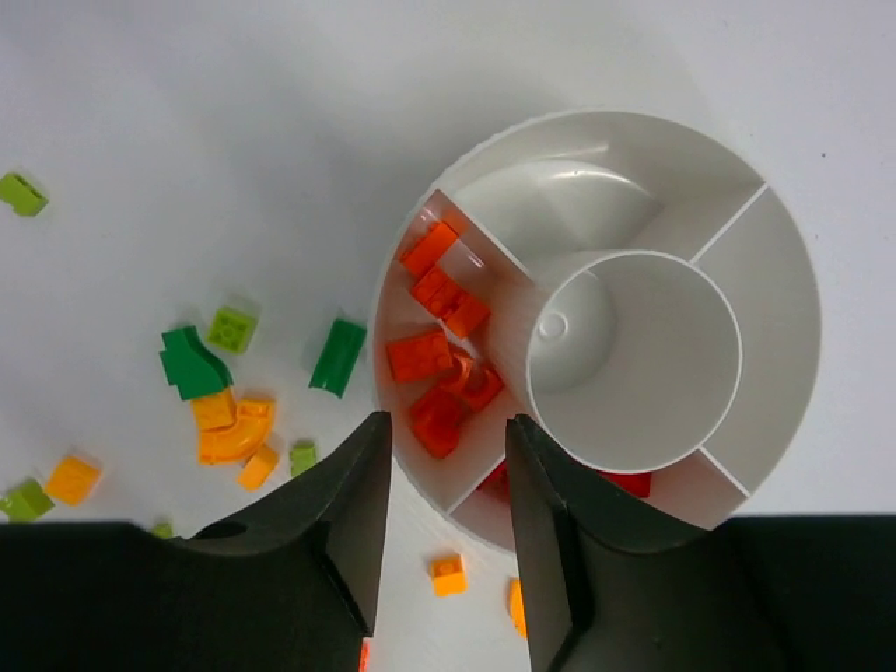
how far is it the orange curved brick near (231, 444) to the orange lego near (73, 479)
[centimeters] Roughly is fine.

7 centimeters

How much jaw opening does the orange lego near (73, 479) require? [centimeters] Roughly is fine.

2 centimeters

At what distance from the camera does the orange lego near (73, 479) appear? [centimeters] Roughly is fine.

25 centimeters

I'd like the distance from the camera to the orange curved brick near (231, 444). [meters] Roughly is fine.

0.25 meters

